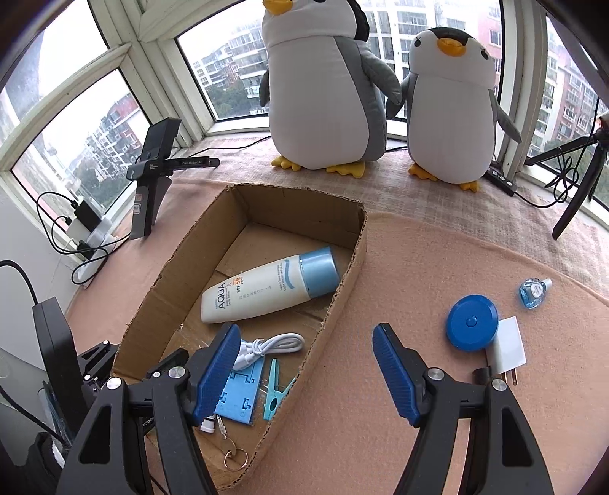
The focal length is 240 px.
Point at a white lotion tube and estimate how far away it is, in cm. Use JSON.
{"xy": [286, 282], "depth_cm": 19.7}
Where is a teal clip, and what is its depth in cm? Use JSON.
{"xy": [273, 396], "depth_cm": 16.6}
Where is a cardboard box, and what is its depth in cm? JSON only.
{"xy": [252, 225], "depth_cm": 28.8}
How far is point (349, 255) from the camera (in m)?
0.235
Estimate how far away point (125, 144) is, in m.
0.405
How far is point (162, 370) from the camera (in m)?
0.173
